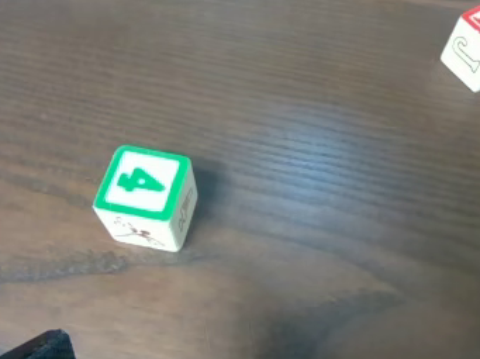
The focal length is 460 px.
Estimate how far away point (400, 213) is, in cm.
20.8
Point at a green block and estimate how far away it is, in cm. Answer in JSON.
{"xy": [145, 199], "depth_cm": 17.0}
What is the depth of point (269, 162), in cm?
21.6
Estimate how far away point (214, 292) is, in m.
0.185
